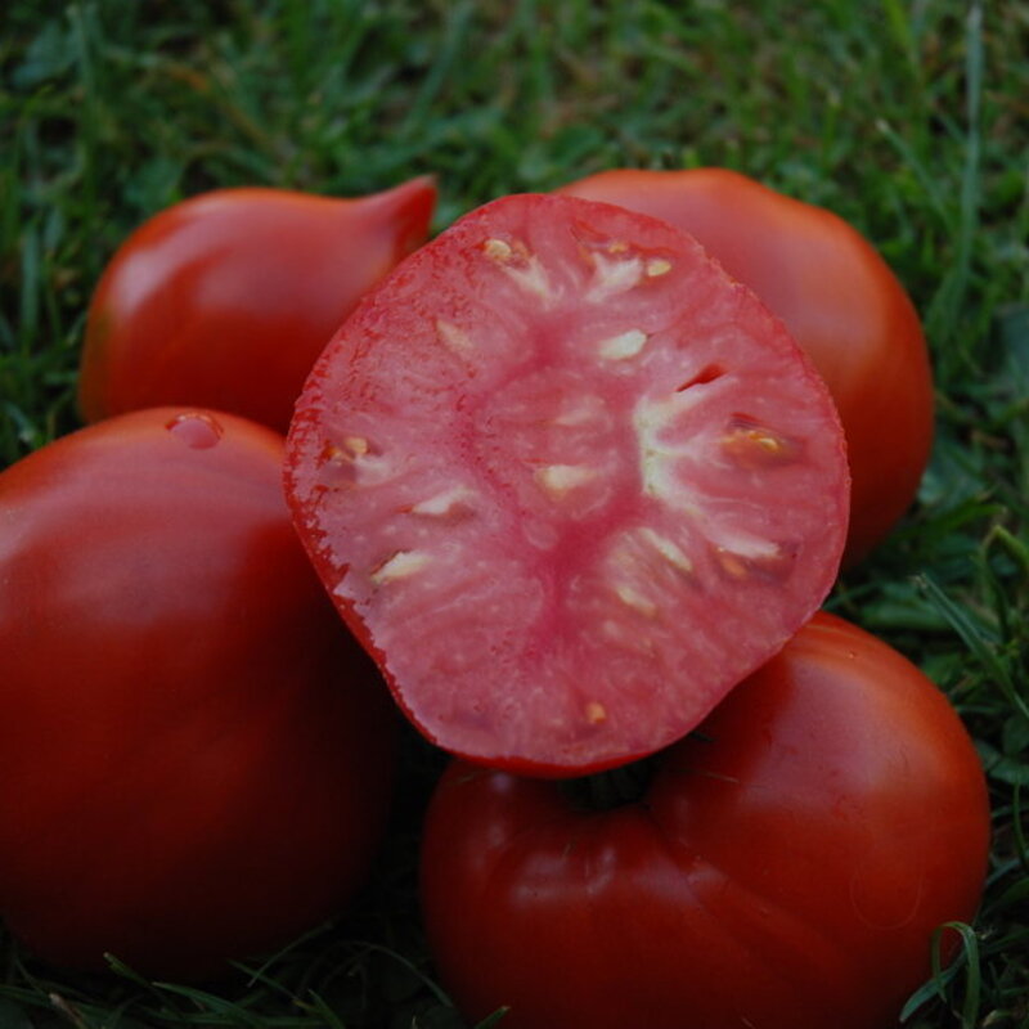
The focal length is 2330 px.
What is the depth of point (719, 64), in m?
0.506
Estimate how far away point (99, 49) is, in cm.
50.6
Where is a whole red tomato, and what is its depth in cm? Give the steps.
Pixel: (814, 315)
Edges: (699, 169), (926, 462)
Size in pixels = √((926 - 699)² + (462 - 169)²) = 371 px
Actual size ≈ 6.1 cm
Distance from the camera = focal length × actual size / size in pixels = 2330 × 6.1 / 371 = 38.3 cm
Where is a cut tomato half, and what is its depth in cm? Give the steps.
Pixel: (565, 482)
Edges: (508, 200), (627, 760)
Size in pixels = √((627 - 508)² + (760 - 200)²) = 573 px
Actual size ≈ 8.2 cm
Distance from the camera = focal length × actual size / size in pixels = 2330 × 8.2 / 573 = 33.3 cm
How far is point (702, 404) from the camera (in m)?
0.338
